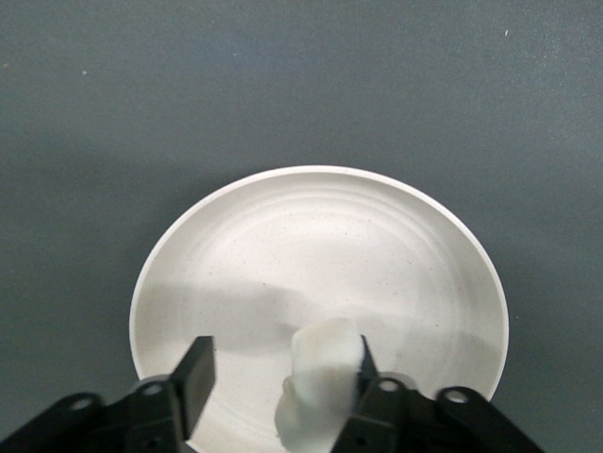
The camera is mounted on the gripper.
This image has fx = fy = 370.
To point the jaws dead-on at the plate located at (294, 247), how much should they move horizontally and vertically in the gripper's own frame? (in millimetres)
Go 5 millimetres to the right and 49 millimetres up.

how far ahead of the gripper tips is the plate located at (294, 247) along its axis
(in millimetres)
44 millimetres along the approach axis.

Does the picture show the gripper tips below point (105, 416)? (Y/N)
N.

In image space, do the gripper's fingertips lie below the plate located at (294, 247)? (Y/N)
Y.

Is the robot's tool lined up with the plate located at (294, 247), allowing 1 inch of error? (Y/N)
N.

